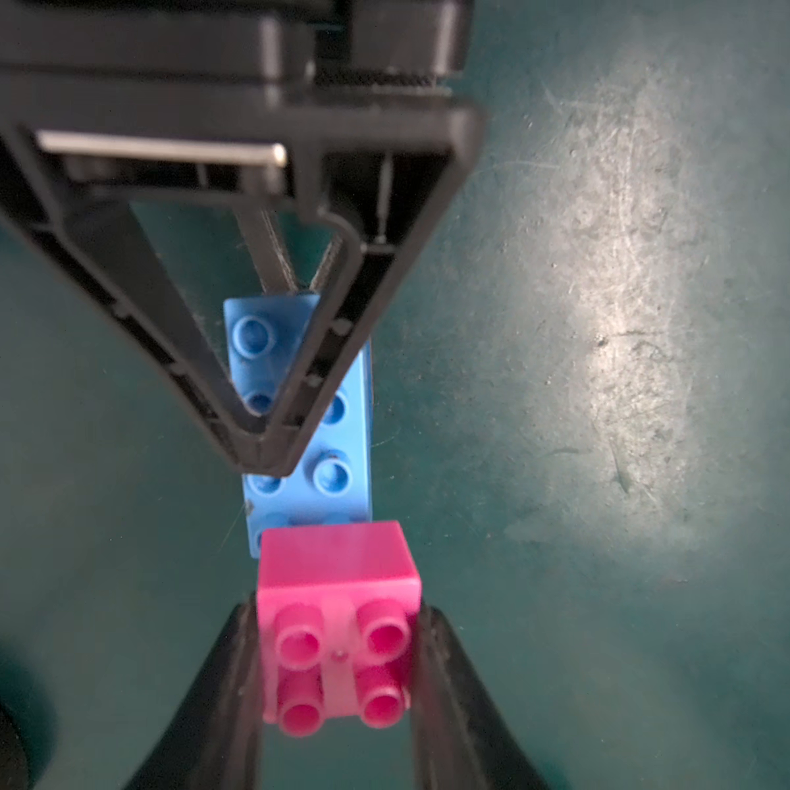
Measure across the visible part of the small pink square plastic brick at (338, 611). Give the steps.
Physical size ~ 3.3 cm
Edge pixels: (334, 525), (345, 716)
Apparent size = sqrt((345 - 334)**2 + (716 - 525)**2) = 191 px
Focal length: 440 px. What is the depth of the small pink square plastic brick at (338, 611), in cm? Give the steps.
Depth = focal length * physical size / apparent size = 440 * 3.3 / 191 = 7.6 cm
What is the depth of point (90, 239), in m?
0.063
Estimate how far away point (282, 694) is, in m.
0.084
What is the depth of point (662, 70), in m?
0.147
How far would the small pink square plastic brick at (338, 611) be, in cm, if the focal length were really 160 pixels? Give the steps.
Depth = focal length * physical size / apparent size = 160 * 3.3 / 191 = 2.8 cm
